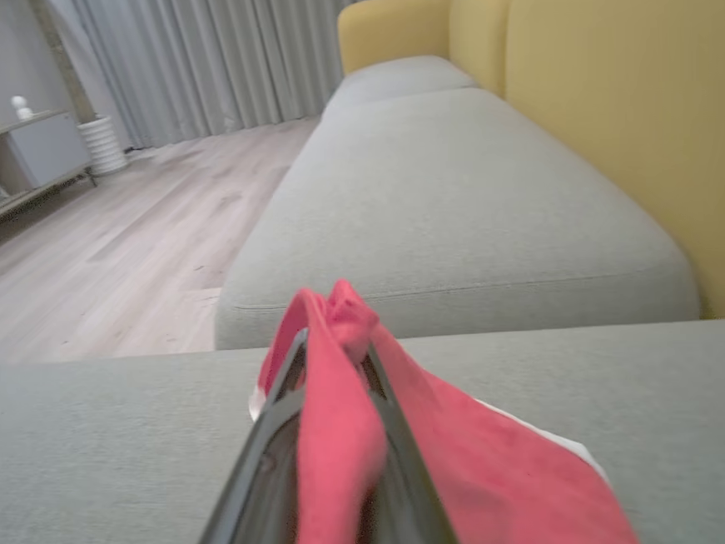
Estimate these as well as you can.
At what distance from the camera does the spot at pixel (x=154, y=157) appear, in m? 3.23
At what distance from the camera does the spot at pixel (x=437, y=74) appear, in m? 1.65
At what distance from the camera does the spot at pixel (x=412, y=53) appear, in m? 2.41
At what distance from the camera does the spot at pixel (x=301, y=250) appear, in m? 0.53
